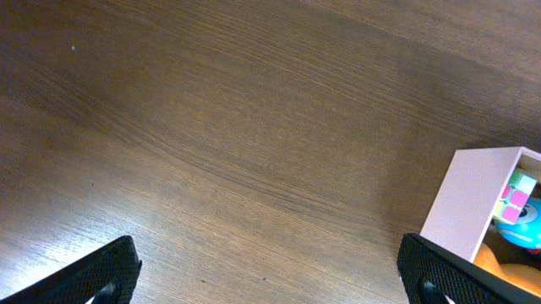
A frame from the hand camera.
The yellow toy: left or right of the hand?
A) right
B) left

A)

The blue ball: left or right of the hand?
A) right
B) left

A)

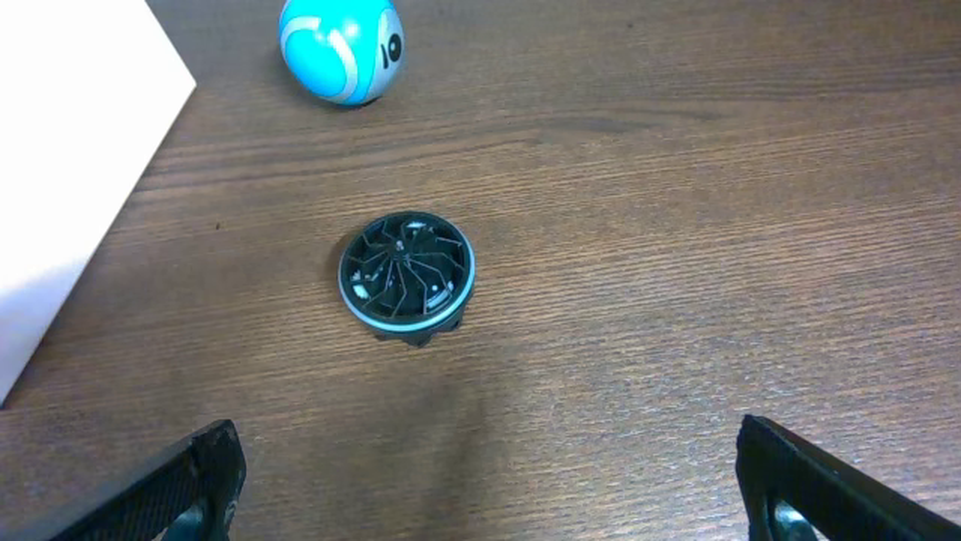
The black finned disc: left or right of the hand?
A) left
B) right

A)

The blue ball: left or right of the hand?
A) right
B) left

B)

